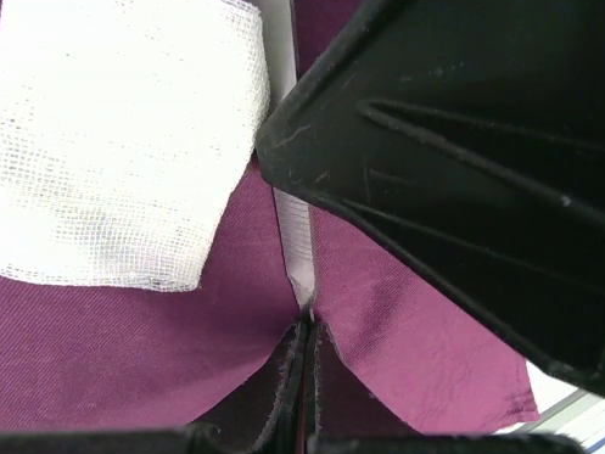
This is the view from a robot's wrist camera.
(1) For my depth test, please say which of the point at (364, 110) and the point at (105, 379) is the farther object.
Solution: the point at (105, 379)
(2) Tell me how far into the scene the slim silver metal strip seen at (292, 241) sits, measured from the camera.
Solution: ~12.6 cm
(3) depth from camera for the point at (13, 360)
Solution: ~11.7 cm
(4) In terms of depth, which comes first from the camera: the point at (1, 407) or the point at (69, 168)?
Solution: the point at (69, 168)
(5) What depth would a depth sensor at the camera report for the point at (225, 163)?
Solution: ~10.6 cm
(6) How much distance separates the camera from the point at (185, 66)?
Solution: ~9.3 cm
